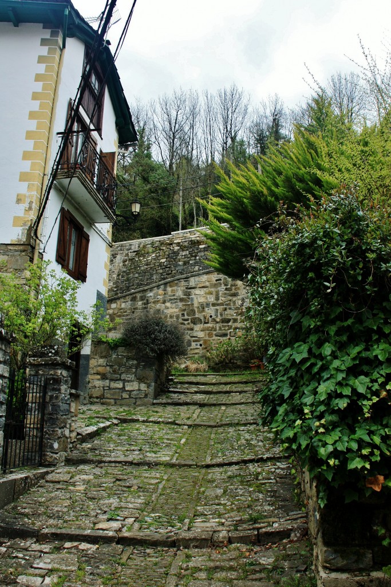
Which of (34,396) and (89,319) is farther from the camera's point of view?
(89,319)

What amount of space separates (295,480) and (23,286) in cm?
577

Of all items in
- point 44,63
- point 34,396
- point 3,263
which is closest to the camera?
point 34,396

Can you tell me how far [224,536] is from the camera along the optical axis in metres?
4.01

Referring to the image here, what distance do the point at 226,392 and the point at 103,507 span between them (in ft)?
21.0

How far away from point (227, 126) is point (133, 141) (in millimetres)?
15405

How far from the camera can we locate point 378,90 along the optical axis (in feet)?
16.7

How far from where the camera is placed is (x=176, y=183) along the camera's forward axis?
83.3 ft

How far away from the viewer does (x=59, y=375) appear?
616 cm

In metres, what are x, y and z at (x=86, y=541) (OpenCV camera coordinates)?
(-0.92, 2.09, 4.06)

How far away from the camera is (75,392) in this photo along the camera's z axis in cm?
657

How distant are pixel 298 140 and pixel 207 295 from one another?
838 centimetres

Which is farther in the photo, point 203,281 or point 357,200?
point 203,281

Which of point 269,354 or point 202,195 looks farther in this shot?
point 202,195

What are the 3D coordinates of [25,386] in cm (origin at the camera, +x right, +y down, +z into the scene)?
(-205, 112, 582)

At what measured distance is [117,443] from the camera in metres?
6.93

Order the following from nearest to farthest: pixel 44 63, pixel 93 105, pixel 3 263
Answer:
pixel 3 263
pixel 44 63
pixel 93 105

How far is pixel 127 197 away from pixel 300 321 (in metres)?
21.6

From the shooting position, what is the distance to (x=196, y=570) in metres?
3.62

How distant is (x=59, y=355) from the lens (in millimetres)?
6289

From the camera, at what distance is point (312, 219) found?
3975 millimetres

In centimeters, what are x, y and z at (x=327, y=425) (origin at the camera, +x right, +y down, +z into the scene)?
(86, 86, 314)

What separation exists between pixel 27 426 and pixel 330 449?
4.20m
